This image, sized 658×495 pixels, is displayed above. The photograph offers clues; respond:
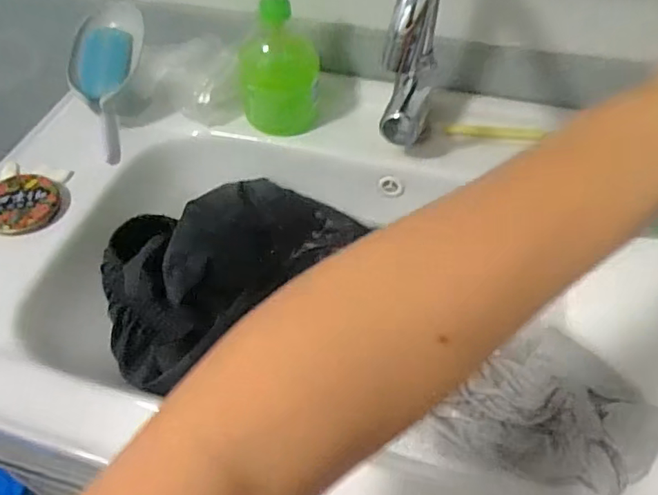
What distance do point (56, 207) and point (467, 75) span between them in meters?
0.441

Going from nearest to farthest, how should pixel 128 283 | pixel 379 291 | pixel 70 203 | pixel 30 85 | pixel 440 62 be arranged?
pixel 379 291, pixel 128 283, pixel 70 203, pixel 440 62, pixel 30 85

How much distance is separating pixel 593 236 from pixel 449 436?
28.6 cm

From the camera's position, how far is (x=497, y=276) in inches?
8.56

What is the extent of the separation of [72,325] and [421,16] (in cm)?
40.3

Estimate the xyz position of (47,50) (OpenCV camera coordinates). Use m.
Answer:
(-0.539, -0.376, 1.032)

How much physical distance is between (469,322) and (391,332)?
33 millimetres

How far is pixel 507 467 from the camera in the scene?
435mm

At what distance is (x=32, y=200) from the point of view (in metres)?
0.514

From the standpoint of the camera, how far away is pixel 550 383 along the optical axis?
0.498 m

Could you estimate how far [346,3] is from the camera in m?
0.650

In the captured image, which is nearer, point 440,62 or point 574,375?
point 574,375

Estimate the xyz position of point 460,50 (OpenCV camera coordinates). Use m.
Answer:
(0.137, -0.204, 0.577)

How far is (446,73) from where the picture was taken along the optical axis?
0.592 m

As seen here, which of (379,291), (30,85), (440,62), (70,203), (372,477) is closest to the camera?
(379,291)

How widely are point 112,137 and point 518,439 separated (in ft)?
1.645

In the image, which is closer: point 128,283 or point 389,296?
point 389,296

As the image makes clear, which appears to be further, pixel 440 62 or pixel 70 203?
pixel 440 62

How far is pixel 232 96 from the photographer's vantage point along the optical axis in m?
0.592

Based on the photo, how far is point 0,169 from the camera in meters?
0.549

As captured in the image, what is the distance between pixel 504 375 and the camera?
0.510m

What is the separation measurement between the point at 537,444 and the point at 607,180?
29.9cm

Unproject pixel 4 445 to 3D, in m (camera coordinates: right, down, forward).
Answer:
(-0.330, 0.201, 0.531)
